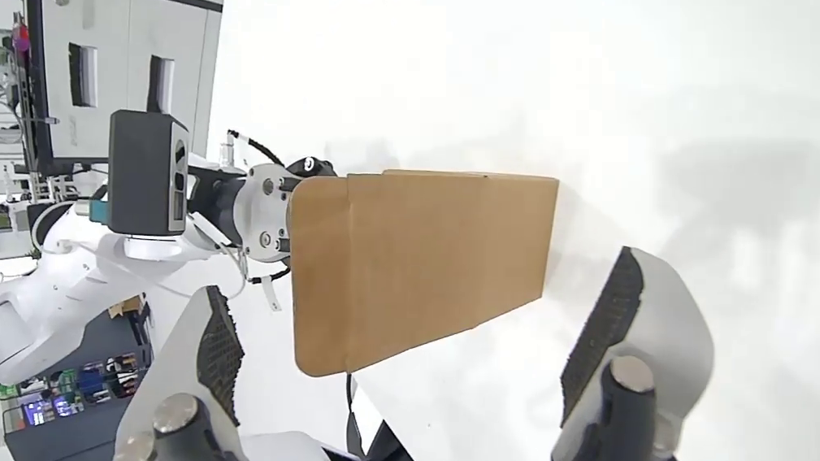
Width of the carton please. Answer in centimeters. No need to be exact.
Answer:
8cm
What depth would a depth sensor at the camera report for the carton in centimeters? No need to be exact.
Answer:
18cm
